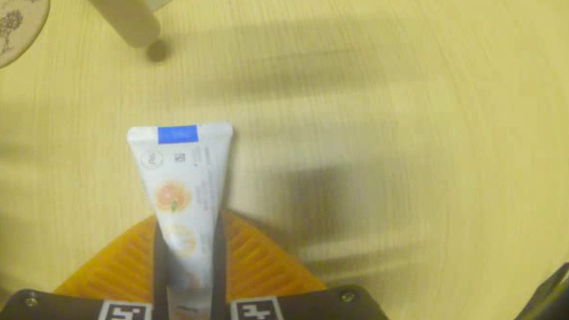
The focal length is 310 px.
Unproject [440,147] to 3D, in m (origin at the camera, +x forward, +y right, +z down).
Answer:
(0.144, 0.082, -0.002)

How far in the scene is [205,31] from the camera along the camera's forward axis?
0.469 ft

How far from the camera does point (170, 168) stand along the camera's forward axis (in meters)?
0.13

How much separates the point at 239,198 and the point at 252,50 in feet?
0.27

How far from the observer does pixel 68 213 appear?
128 mm

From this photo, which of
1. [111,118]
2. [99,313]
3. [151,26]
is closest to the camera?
[99,313]

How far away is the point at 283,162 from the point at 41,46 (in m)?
0.17

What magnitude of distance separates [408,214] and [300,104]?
8.2cm

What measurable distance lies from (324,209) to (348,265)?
0.115 ft

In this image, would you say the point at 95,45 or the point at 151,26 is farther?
the point at 95,45

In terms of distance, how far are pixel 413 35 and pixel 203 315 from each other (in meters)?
0.19

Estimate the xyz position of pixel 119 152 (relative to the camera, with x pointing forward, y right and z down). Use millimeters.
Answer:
(133, -79, -2)

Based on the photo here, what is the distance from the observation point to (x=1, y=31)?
127 mm

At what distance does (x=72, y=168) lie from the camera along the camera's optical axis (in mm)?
130

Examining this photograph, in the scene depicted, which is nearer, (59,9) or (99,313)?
(99,313)

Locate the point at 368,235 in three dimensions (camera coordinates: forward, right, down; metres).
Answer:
(0.140, 0.042, 0.042)

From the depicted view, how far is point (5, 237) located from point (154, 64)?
154 mm

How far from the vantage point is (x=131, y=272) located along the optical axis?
94 mm

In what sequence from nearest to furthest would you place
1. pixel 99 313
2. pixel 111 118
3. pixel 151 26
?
pixel 99 313 → pixel 151 26 → pixel 111 118

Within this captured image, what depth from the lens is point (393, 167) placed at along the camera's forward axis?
0.465 feet

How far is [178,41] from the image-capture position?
0.463ft

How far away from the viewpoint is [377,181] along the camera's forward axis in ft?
0.46

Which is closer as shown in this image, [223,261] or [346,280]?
[223,261]
